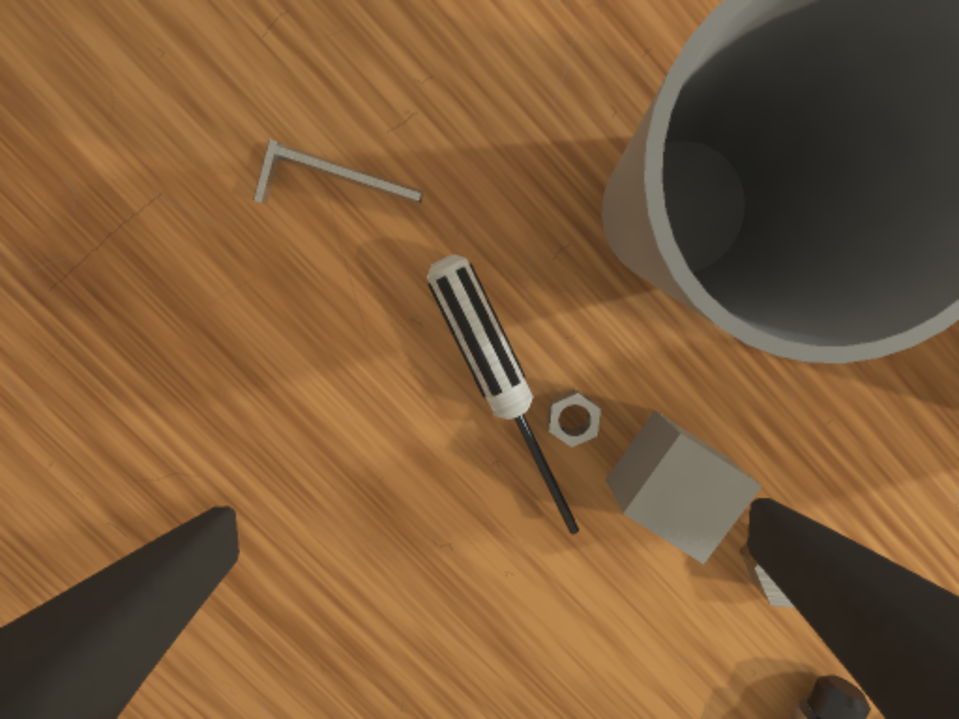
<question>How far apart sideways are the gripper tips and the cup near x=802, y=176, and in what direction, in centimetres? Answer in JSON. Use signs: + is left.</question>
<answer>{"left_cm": -8.4}</answer>
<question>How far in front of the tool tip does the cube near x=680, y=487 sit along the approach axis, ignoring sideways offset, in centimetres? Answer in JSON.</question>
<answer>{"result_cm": 5.6}</answer>
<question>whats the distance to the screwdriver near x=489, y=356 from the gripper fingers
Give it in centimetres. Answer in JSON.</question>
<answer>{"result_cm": 7.6}</answer>
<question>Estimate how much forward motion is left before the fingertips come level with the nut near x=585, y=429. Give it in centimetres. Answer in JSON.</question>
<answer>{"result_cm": 8.0}</answer>
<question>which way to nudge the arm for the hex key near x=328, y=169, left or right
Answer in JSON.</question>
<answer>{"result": "left"}</answer>
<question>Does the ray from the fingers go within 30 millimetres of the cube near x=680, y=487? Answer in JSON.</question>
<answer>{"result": false}</answer>
